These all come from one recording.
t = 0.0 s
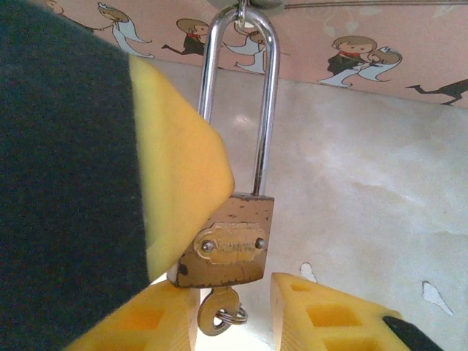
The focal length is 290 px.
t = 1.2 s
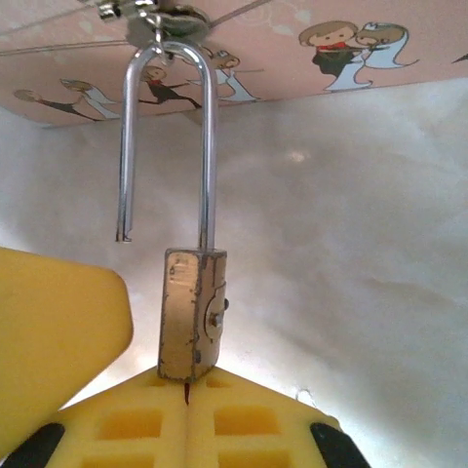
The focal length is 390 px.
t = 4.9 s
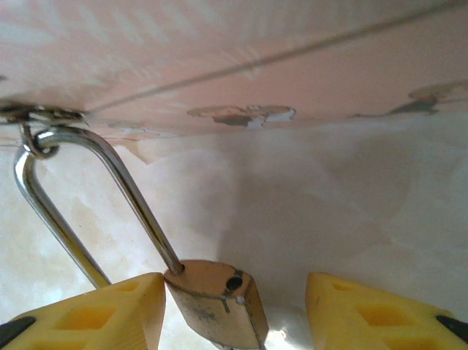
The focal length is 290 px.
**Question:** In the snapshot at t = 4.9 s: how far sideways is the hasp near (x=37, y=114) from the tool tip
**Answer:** Just about 1.6 inches left.

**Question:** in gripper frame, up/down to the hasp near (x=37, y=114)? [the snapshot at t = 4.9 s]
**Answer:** Offset is 2.3 inches up.

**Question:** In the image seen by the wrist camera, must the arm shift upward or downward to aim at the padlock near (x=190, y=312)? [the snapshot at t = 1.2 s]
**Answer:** Up, as the camera sees it.

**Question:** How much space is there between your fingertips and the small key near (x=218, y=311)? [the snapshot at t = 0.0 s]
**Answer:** It's 0.4 inches.

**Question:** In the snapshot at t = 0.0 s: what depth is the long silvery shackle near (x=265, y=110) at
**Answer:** About 3.5 inches.

